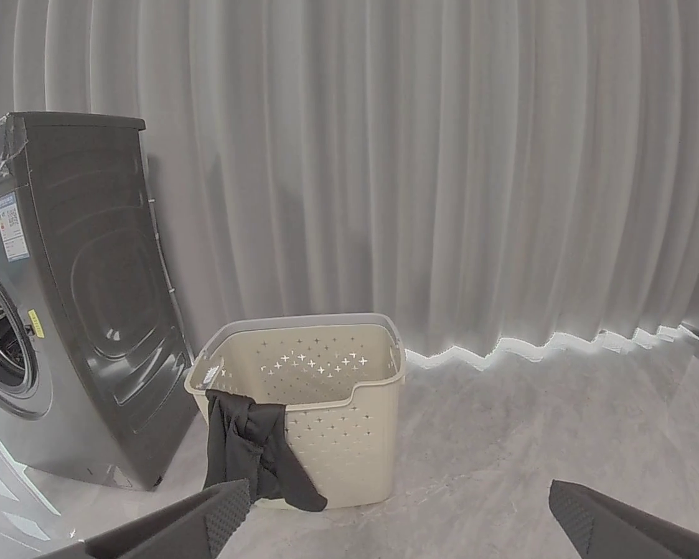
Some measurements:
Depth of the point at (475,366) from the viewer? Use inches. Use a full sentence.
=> In this image, the depth of the point at (475,366) is roughly 41.5 in.
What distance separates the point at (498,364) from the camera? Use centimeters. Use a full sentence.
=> The point at (498,364) lies at roughly 105.0 cm from the camera.
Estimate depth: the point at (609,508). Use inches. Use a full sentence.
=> From where the picture was taken, the point at (609,508) is about 2.2 in away.
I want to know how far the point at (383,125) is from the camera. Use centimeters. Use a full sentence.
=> The range from the camera to the point at (383,125) is 83.8 cm.
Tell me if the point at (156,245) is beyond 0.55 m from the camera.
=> yep
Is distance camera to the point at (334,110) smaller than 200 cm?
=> yep
